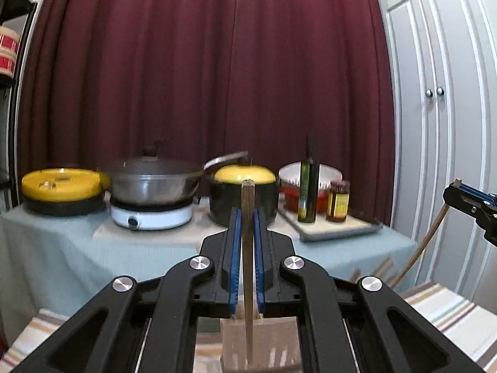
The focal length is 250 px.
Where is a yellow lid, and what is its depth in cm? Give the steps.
Location: (232, 174)
Edges: (215, 173), (274, 175)
Span in the image = √((274 - 215)² + (175 - 173)²) = 59 px
True span ≈ 17.7 cm
Distance from the camera = focal length × true span / span in the image = 250 × 17.7 / 59 = 75.0 cm
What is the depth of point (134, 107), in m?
0.985
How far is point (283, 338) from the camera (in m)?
0.286
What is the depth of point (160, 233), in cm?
63.1
